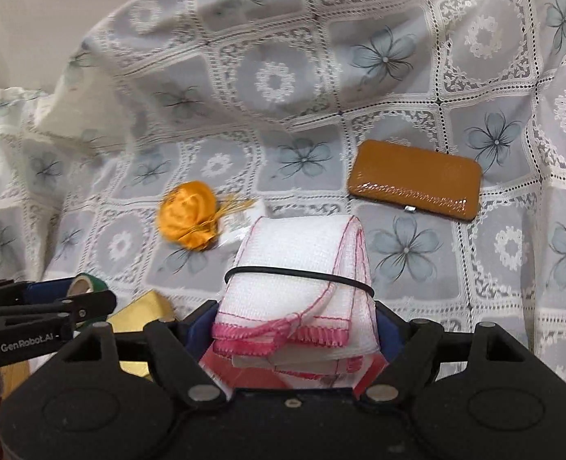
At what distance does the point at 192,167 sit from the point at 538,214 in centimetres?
44.6

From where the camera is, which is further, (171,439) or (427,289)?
(427,289)

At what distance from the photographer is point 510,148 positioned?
25.2 cm

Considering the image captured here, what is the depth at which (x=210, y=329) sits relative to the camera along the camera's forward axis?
0.116 meters

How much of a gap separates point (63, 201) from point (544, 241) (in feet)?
2.303

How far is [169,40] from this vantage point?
282 mm

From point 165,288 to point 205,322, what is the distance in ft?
0.803

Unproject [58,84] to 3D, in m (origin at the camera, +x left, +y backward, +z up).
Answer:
(0.313, -0.300, 0.201)

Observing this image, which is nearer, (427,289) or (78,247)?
(427,289)

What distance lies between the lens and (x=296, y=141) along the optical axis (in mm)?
384

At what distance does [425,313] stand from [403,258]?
62 mm

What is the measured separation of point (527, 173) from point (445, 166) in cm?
9.8

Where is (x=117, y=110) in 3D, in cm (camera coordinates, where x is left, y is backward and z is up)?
(24.6, -37.8, 17.5)

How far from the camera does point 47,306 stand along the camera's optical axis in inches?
4.84

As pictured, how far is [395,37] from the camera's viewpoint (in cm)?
25.4

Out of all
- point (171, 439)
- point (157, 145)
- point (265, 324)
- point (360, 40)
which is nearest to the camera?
point (171, 439)

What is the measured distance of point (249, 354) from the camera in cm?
10.8

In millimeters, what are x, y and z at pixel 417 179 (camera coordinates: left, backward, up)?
(-148, -311, 57)

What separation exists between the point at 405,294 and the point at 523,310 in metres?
0.125

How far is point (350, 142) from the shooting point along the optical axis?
1.208 feet

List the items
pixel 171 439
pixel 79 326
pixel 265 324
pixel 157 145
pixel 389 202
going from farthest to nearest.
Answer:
1. pixel 157 145
2. pixel 389 202
3. pixel 79 326
4. pixel 265 324
5. pixel 171 439

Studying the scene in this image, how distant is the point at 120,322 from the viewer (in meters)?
0.278

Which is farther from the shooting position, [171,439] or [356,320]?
[356,320]
